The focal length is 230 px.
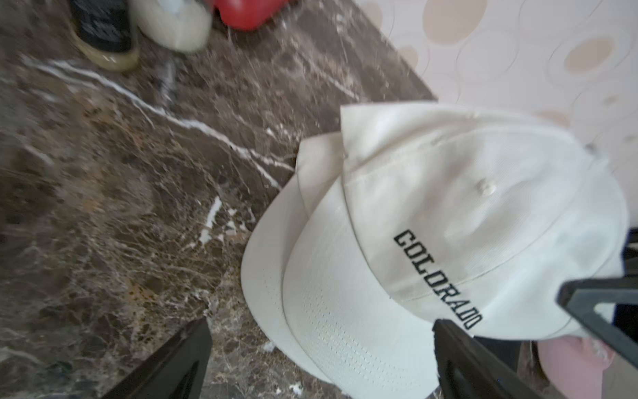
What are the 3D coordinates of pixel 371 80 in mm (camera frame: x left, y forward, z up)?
(-89, 387, 188)

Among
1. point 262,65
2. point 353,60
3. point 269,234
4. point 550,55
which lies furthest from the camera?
point 550,55

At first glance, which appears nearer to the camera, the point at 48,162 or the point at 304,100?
the point at 48,162

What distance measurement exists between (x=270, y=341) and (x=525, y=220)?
201 millimetres

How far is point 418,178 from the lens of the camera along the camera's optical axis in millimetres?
148

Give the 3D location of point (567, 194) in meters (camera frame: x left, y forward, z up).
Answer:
(-0.149, 0.138, 0.003)

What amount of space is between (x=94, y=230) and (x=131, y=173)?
0.044m

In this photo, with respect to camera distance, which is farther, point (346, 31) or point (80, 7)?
point (346, 31)

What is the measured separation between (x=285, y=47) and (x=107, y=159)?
233 millimetres

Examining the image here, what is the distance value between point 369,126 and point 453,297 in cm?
12.3

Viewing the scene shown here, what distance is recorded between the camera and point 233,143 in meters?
0.225

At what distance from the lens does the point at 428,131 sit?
15.0 centimetres

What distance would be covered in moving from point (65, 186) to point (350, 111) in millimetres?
198

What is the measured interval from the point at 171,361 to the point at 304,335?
115 mm

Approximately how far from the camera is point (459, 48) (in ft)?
1.542

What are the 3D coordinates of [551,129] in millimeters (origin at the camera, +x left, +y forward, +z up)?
(-143, 141, 40)

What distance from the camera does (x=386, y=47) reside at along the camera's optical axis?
448mm

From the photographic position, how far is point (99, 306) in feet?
0.482

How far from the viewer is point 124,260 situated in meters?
0.159

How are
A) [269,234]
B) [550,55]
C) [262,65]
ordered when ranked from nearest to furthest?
[269,234], [262,65], [550,55]

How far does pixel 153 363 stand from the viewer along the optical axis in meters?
0.071

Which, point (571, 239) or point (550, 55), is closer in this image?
point (571, 239)

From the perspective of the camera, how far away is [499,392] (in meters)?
0.060
